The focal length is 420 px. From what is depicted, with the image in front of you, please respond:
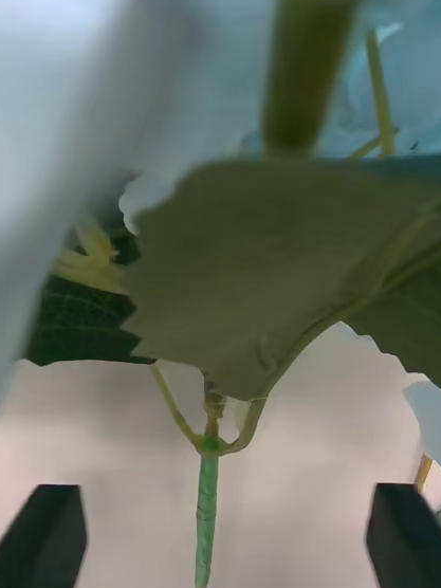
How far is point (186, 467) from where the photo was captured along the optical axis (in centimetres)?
13.7

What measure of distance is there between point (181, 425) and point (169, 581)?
0.06 metres

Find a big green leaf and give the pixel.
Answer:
(327, 278)

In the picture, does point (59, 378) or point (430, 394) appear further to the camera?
point (430, 394)

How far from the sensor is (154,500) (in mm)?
137

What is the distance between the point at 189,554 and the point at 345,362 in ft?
0.28

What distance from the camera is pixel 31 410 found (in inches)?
4.77

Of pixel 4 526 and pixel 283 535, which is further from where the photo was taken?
pixel 283 535

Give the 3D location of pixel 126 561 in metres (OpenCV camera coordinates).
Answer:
(-0.032, 0.090, 0.140)

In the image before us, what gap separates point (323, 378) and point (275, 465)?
1.40 inches

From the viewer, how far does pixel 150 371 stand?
0.13m

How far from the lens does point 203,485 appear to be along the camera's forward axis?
0.456 ft

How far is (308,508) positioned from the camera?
15.3cm

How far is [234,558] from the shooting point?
0.15m

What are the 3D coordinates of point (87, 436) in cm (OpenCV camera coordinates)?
(-4.0, 4.3, 12.7)

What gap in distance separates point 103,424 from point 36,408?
2.0cm

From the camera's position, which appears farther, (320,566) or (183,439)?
(320,566)

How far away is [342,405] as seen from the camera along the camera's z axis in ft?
0.48
